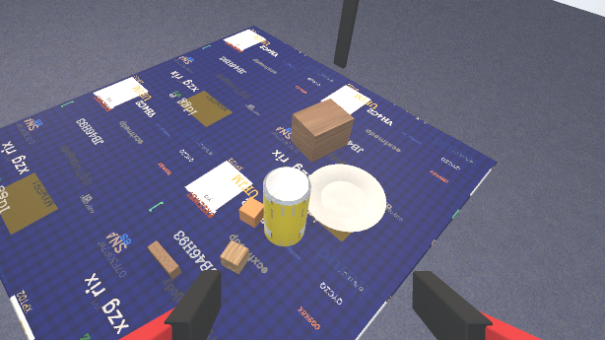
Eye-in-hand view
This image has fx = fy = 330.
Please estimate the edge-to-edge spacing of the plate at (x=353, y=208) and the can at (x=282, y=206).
Approx. 1.5cm.
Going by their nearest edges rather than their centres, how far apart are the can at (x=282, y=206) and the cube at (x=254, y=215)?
Approx. 0.8cm.
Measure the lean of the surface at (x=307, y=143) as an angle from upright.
Approx. 0°.
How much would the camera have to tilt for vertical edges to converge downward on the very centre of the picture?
Approx. 40°.
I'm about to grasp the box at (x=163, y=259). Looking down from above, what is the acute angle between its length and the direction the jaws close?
Approx. 43°.
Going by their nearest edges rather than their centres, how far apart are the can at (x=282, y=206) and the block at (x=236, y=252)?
Approx. 4.0cm.
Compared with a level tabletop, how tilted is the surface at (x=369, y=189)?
Approx. 22°.
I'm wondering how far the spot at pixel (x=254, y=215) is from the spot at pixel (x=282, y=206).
Approx. 10.2cm.
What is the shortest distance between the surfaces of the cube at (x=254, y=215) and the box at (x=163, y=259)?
Approx. 11.9cm.
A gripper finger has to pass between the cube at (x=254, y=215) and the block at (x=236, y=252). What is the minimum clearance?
Approx. 4.7cm.
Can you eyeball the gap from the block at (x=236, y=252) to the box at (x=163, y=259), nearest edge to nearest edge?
Approx. 5.8cm.
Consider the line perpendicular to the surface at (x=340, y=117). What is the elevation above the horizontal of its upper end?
Approx. 89°.
